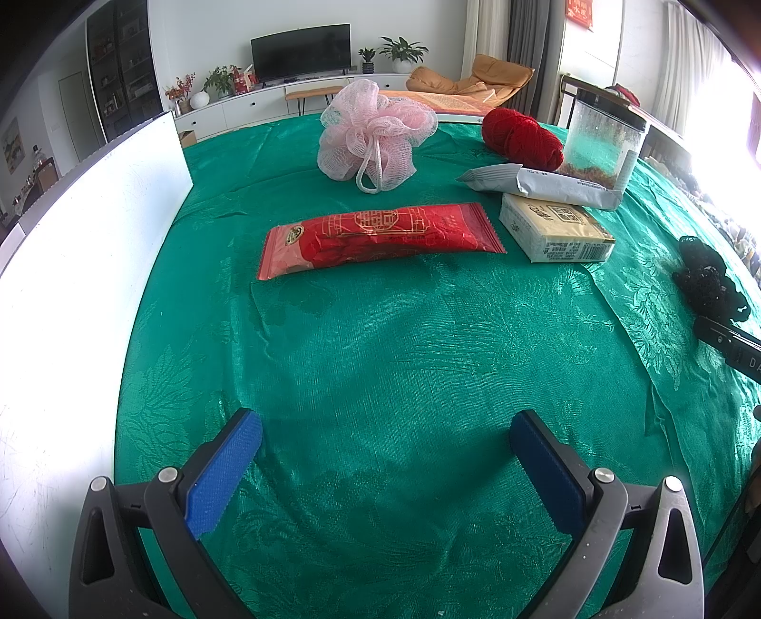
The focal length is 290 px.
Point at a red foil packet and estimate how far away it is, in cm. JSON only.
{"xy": [380, 238], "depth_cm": 14.1}
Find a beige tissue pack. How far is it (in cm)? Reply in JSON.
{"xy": [556, 228], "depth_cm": 15.0}
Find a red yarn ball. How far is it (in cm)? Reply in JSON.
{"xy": [520, 136], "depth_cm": 23.3}
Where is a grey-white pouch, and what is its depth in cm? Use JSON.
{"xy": [547, 186], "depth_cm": 15.3}
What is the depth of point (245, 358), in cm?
12.4
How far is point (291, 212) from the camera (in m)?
0.196
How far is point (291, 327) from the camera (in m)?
0.135
